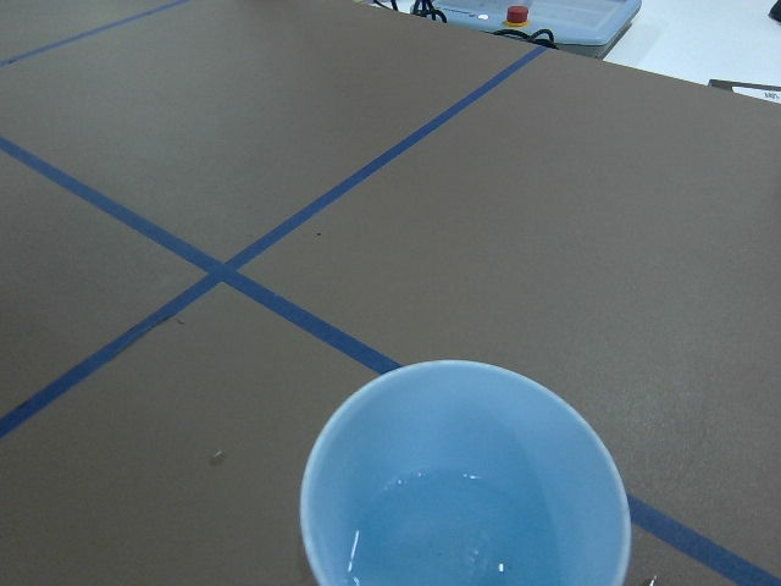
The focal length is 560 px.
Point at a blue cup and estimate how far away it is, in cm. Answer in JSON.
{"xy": [454, 475], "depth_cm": 19.1}
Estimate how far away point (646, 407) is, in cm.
24.5
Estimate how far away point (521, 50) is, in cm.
52.7
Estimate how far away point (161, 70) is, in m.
0.509
